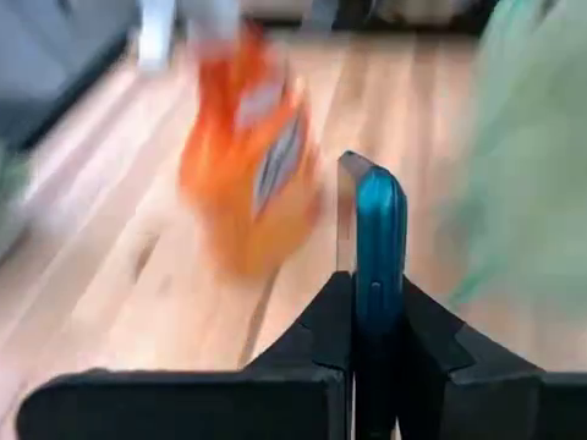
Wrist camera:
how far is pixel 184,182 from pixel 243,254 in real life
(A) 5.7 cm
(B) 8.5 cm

B

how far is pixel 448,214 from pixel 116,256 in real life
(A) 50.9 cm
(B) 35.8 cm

B

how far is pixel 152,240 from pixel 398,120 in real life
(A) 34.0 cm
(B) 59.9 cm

A

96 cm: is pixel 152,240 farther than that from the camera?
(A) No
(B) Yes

A

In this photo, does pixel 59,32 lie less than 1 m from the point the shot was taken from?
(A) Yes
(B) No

B

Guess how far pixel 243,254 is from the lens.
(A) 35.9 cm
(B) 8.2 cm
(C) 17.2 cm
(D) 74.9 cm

A

